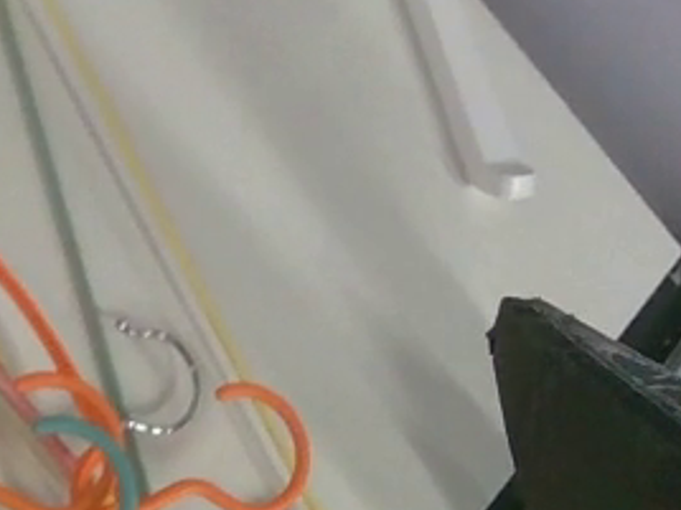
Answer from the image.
The camera is separated from the surface at (318, 194) by 61.6 cm.
From the look of it, the surface at (334, 143) is 63.5 cm from the camera.
From where the picture was taken, the surface at (550, 435) is about 13.4 cm away.
The estimated distance from the surface at (550, 435) to the surface at (334, 143) is 50.9 cm.
